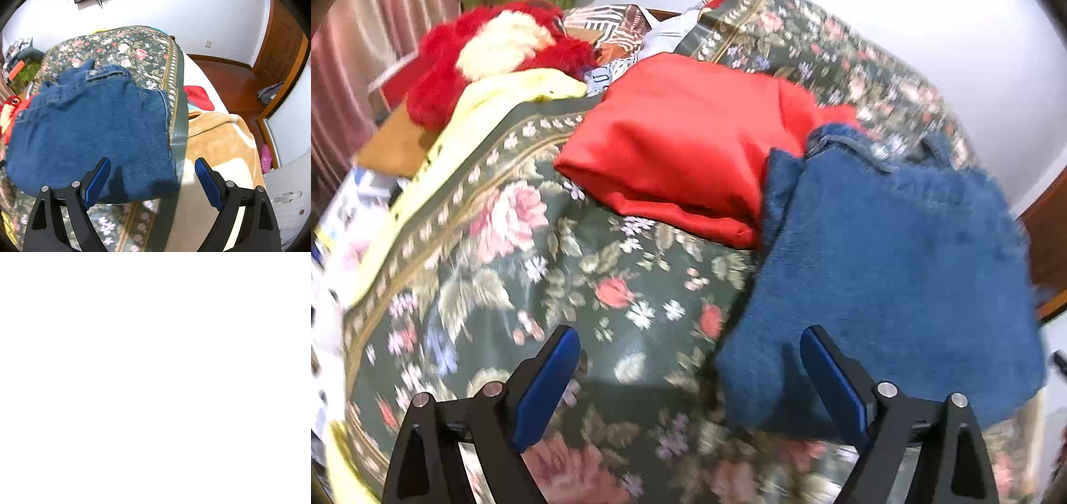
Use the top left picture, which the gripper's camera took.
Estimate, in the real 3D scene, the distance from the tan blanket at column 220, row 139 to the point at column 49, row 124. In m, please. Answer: Around 0.335 m
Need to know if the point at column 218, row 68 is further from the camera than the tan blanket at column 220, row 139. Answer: Yes
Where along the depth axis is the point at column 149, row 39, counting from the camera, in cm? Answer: Around 39.1 cm
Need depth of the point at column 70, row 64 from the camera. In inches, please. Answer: Around 15.5 in
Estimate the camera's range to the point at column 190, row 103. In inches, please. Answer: Around 10.7 in
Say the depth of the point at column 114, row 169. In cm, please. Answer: Around 14.4 cm
